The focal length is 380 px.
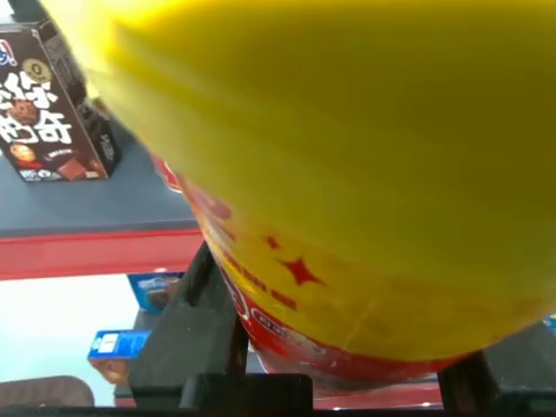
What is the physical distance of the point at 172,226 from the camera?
0.350 m

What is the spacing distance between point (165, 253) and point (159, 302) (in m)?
0.362

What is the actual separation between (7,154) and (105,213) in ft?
0.364

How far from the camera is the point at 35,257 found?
0.369 m

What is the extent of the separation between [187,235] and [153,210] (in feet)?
0.137

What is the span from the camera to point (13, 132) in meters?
0.356

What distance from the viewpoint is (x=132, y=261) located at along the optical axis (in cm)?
36.7

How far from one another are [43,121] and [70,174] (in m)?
0.059

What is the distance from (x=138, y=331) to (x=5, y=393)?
31.8 cm

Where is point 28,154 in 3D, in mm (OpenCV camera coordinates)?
(-236, -51, 373)

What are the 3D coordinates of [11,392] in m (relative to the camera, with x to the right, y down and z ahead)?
(-0.203, 0.140, 0.297)

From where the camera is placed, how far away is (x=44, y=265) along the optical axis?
373 mm

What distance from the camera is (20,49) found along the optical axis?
307mm

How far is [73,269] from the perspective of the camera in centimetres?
37.4

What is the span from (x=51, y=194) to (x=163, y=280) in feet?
1.009

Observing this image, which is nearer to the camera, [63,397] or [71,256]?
[63,397]

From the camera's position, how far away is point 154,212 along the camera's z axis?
1.173 feet

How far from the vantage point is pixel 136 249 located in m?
0.362

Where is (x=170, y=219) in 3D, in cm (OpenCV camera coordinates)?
(-9.6, 1.0, 35.0)
